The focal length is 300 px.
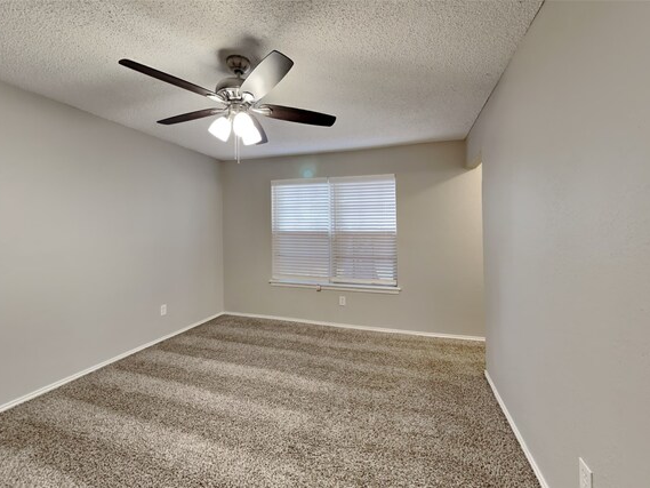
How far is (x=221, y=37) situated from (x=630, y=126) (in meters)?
1.81

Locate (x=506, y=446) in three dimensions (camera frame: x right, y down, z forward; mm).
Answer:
(1071, 1195, 1804)

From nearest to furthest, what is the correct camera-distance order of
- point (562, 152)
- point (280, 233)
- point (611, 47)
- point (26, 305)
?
point (611, 47)
point (562, 152)
point (26, 305)
point (280, 233)

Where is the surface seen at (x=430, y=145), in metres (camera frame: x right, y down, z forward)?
(1.27, -1.19, 3.67)

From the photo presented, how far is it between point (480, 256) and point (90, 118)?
422cm

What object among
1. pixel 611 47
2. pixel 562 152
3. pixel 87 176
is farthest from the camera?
pixel 87 176

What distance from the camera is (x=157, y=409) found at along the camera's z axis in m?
2.14

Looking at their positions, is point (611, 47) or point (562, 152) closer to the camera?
point (611, 47)

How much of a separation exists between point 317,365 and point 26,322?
2392 mm

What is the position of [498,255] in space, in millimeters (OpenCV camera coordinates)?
(1245, 82, 2192)

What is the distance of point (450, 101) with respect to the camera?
2.49m

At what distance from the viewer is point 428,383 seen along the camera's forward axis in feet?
8.43

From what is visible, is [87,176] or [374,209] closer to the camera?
[87,176]

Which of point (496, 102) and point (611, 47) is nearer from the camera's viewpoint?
point (611, 47)

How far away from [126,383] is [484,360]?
10.8ft

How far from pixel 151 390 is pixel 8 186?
1.87 m

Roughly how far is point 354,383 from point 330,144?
2649 mm

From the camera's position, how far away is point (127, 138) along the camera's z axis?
304 centimetres

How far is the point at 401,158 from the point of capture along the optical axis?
3.79 meters

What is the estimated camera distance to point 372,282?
13.0 feet

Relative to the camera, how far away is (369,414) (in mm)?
2138

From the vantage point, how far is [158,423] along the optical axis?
199cm

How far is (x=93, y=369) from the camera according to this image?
107 inches
